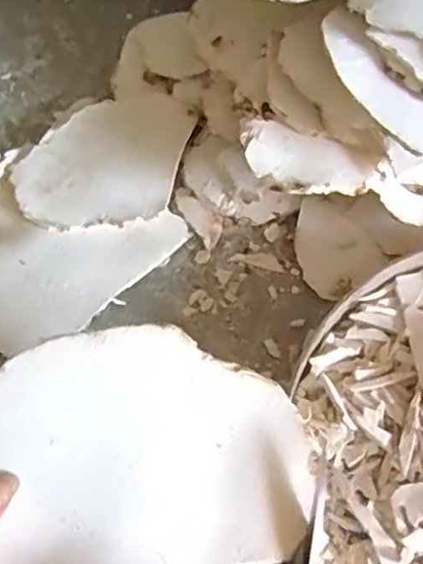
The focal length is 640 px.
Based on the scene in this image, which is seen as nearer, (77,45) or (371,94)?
(371,94)

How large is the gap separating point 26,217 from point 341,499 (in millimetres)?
302

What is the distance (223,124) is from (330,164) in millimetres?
108

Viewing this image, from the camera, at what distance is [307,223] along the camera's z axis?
1.578 ft

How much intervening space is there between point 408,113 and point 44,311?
27.8cm

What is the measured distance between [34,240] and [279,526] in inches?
11.15

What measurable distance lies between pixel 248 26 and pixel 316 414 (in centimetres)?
29.9

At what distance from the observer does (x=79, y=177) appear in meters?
0.511

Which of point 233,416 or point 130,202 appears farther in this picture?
point 130,202

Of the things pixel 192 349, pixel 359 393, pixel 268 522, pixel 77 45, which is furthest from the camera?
pixel 77 45

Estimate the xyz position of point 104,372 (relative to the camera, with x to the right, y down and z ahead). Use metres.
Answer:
(-0.054, 0.046, 0.331)

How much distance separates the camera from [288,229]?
487 millimetres

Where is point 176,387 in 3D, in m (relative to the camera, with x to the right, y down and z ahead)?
(-0.018, 0.054, 0.333)

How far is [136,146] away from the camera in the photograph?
0.482 metres

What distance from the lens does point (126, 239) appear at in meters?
0.483

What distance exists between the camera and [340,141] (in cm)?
43.3

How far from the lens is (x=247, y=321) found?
0.455 metres

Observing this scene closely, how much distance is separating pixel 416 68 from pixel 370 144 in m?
0.057

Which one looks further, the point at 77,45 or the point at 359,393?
the point at 77,45

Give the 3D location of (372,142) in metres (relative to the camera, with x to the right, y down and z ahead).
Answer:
(0.109, -0.094, 0.423)

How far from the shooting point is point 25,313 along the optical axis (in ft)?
1.488

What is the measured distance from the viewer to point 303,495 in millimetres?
309

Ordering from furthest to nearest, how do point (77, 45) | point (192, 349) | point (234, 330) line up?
1. point (77, 45)
2. point (234, 330)
3. point (192, 349)
